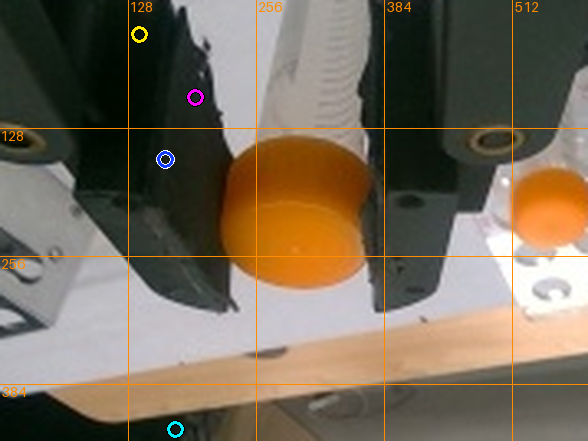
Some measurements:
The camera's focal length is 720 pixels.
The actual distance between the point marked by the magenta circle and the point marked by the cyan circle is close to 160.4 centimeters.
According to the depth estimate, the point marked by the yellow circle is 8.5 centimeters from the camera.
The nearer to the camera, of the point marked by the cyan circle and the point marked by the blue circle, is the point marked by the blue circle.
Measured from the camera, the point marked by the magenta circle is 9.1 centimeters away.
